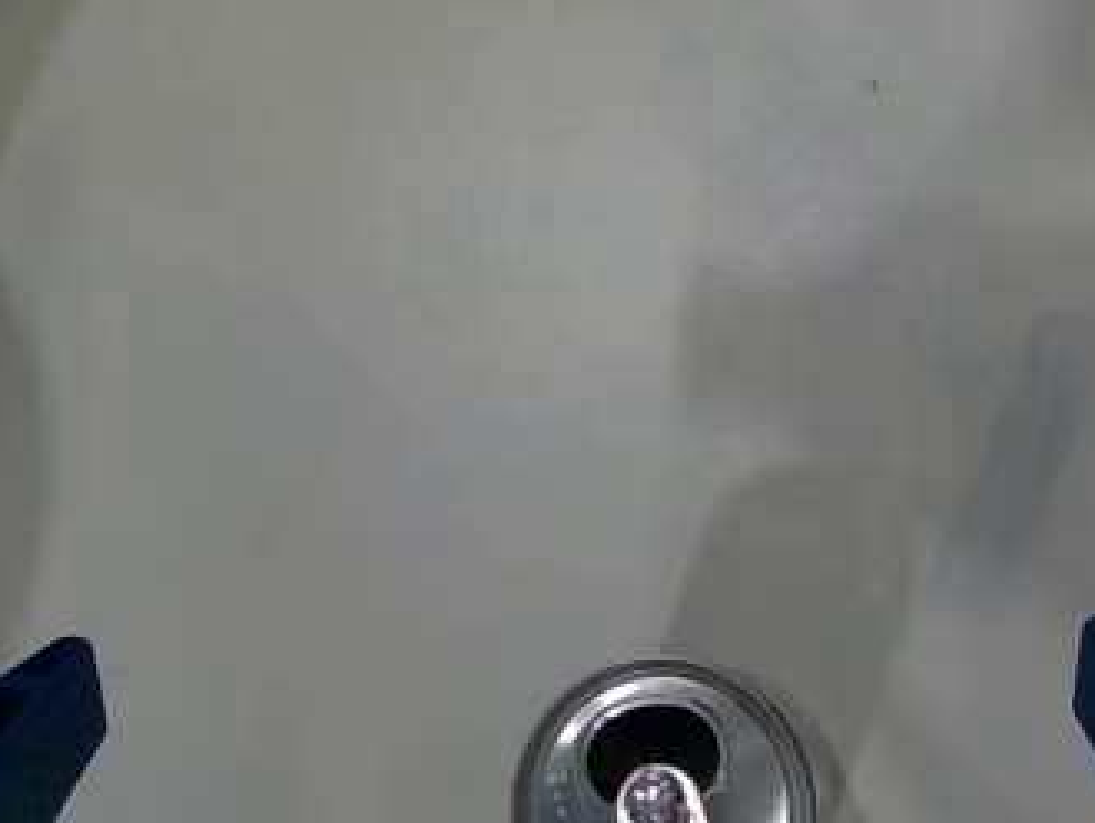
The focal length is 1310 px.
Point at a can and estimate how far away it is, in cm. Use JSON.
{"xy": [642, 818], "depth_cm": 22.3}
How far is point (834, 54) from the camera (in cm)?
36.8
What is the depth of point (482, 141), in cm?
38.4
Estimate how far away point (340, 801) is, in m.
0.336
